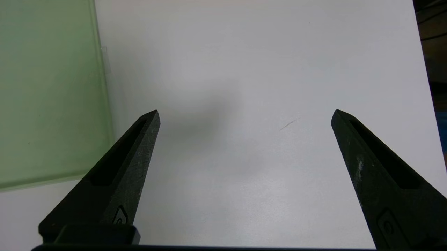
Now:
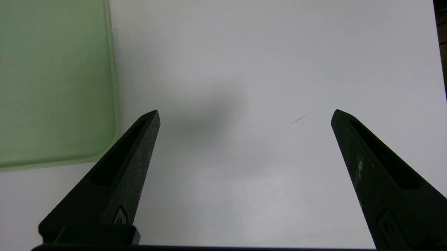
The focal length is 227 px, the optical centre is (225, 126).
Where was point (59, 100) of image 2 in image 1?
[53, 119]
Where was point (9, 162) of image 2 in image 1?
[7, 182]
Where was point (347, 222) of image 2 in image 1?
[341, 222]
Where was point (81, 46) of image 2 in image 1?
[72, 65]
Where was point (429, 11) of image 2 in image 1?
[410, 11]
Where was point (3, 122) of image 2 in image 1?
out of view
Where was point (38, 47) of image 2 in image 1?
[30, 69]
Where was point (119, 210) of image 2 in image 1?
on the gripper
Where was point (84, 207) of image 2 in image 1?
on the gripper
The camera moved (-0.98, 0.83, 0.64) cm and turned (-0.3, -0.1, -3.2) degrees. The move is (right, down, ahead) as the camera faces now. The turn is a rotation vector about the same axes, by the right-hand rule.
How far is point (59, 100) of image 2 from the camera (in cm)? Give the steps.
In image 1: (53, 119)
Lens distortion: small
Corrected for the turn = (53, 119) rotated by (0.3, 0.1, 3.2) degrees = (54, 108)
Shift in y = 108 - 100 = 8 px, too small to triangulate
Depth by eye ≈ 23.6 cm
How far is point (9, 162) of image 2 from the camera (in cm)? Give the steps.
In image 1: (7, 182)
Lens distortion: small
Corrected for the turn = (7, 182) rotated by (0.3, 0.1, 3.2) degrees = (5, 168)
Shift in y = 168 - 162 = 6 px, too small to triangulate
Depth by eye ≈ 22.7 cm
